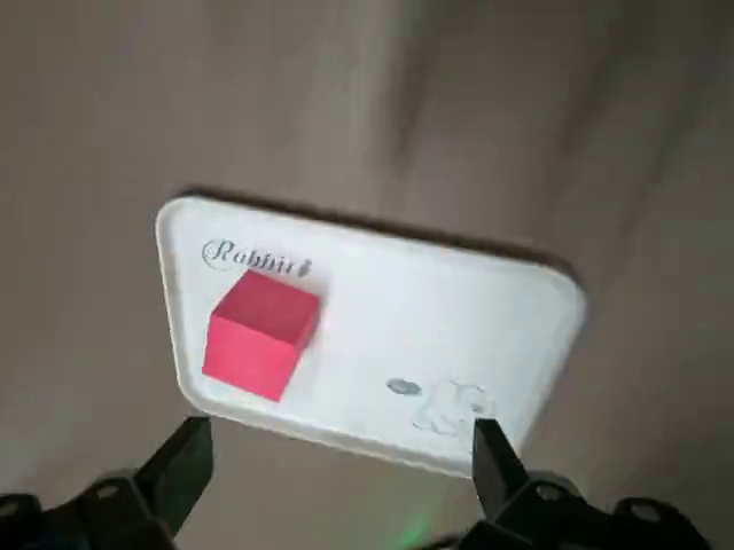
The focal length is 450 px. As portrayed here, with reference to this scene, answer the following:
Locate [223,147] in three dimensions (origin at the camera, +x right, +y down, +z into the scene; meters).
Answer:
(-0.096, -0.089, 0.292)

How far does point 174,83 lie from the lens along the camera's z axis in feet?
0.91

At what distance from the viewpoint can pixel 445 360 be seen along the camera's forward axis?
0.34m

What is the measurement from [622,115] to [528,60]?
5.9cm

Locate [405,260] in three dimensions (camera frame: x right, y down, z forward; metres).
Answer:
(0.025, -0.014, 0.307)

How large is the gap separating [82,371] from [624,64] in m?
0.51

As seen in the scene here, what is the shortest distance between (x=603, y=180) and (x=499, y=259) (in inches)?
2.99

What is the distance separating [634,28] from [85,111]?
0.33 meters

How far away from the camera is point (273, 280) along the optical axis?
13.22 inches

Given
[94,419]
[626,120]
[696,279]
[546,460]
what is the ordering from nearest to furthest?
[626,120], [696,279], [546,460], [94,419]

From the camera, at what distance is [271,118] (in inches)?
10.88

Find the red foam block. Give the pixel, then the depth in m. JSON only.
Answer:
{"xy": [262, 334], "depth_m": 0.291}

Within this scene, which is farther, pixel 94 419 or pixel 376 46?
pixel 94 419

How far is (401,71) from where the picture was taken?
0.817ft

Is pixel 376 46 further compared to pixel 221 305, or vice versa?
pixel 221 305

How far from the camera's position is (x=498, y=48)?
23.5cm

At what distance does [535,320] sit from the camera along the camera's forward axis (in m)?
0.31

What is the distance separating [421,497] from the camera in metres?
0.44
